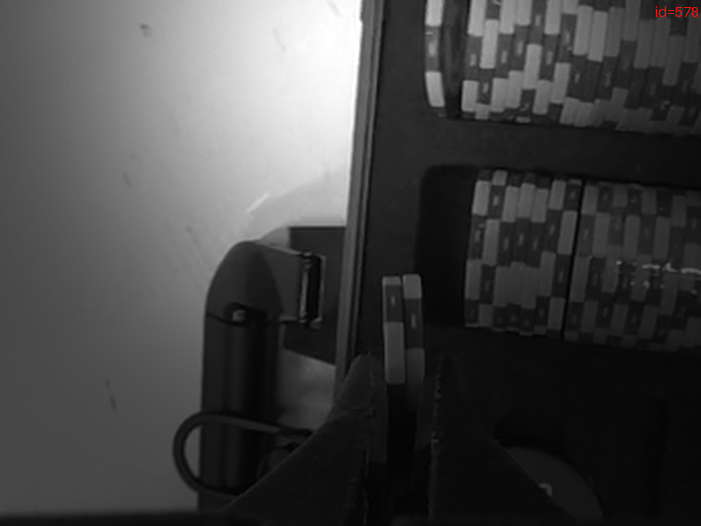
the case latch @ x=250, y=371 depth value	0.249 meters
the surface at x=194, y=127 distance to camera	0.268 meters
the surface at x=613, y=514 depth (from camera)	0.204 meters
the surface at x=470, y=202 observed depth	0.197 meters
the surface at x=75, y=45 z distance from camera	0.276 meters
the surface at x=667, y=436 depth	0.186 meters
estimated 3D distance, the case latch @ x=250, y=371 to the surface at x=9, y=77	0.134 meters
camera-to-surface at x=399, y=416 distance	0.115 meters
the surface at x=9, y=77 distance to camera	0.285 meters
